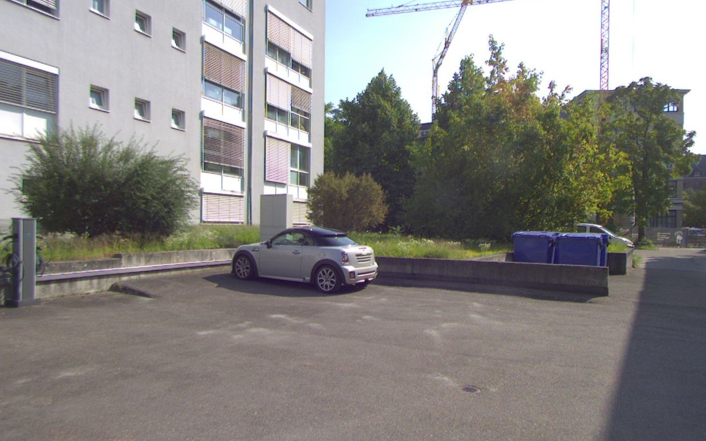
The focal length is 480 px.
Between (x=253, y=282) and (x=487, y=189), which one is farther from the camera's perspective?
(x=487, y=189)

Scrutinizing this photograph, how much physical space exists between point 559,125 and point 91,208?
1576 centimetres

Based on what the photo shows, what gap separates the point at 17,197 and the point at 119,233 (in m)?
2.35

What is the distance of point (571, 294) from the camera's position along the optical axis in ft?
31.7

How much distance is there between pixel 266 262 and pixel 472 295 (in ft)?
15.5

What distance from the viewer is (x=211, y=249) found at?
13.0 meters

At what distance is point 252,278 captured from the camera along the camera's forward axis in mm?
11773

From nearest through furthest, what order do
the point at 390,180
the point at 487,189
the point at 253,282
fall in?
1. the point at 253,282
2. the point at 487,189
3. the point at 390,180

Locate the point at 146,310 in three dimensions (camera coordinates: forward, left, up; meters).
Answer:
(7.93, 3.40, -1.44)

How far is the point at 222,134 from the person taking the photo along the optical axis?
70.0 ft

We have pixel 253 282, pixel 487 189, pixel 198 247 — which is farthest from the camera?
pixel 487 189

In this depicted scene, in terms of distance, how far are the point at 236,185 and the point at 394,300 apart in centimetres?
1460

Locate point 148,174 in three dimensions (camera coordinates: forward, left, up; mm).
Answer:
(11347, 4810, 1046)

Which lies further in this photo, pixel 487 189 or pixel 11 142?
pixel 487 189

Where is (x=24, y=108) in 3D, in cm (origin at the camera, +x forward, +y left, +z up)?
(1402, 952, 312)

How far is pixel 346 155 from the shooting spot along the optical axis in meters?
36.6

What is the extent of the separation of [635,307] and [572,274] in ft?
5.41

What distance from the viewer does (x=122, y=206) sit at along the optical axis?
11121 mm

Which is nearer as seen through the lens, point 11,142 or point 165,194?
point 165,194

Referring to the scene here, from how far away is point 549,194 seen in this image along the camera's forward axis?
18618mm

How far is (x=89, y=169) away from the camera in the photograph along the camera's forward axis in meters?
11.1

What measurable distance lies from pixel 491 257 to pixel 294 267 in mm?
5572

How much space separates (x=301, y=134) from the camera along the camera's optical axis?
27.2 metres
